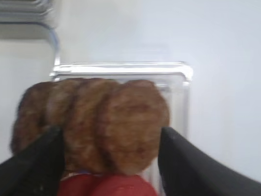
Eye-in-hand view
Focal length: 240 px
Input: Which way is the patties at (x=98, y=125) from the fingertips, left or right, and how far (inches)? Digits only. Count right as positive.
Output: -0.4
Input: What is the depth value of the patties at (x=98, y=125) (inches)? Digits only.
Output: 8.0
